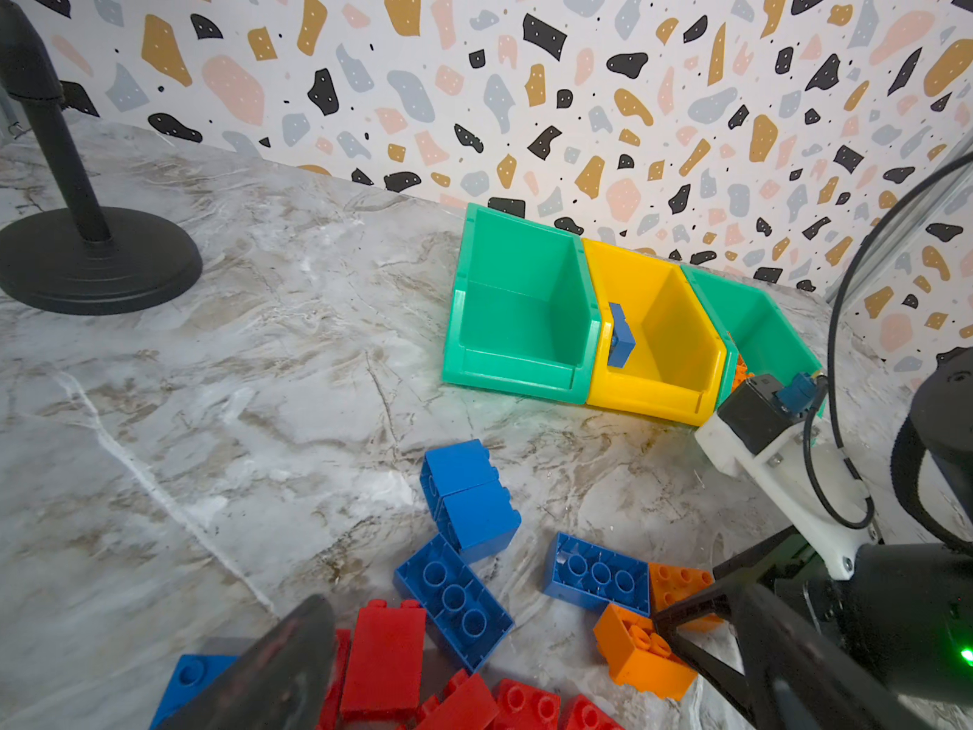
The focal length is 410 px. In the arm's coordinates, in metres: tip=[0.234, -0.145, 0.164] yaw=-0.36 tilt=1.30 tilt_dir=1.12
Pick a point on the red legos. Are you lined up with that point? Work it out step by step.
Red legos: pixel (384, 658)
Going straight down, the gripper lands at: (440, 715)
Gap right in the picture ≈ -0.028 m
Gap up in the picture ≈ 0.017 m
Picture right, in the arm's axes = (cos(yaw), sin(yaw)) = (cos(-0.36), sin(-0.36)) = (0.936, -0.352)
Picture up, in the arm's axes = (-sin(yaw), cos(yaw)) = (0.352, 0.936)
Move = gap right × picture right + gap up × picture up = -0.028 × (0.936, -0.352) + 0.017 × (0.352, 0.936) = (-0.020, 0.026) m
Target = tip + move = (0.234, -0.145) + (-0.020, 0.026) = (0.214, -0.119) m
Length of the move = √((-0.020)² + 0.026²) = 0.033 m
Lined up (within 0.02 m)? 0.033 ≥ 0.02, so no
